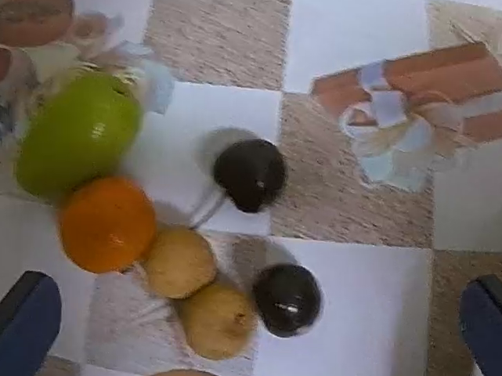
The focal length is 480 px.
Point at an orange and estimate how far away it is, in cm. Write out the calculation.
Pixel: (106, 217)
Edges: (87, 184), (128, 266)
Apparent size = √((128 − 87)² + (266 − 184)²) = 92 px
Real size ≈ 3.2 cm
Distance = focal length × real size / apparent size = 480 × 3.2 / 92 = 16.7 cm
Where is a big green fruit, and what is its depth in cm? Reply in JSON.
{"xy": [84, 128], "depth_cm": 16.6}
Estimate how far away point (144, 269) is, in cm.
16.2
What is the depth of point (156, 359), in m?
0.166
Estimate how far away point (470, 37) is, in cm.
21.4
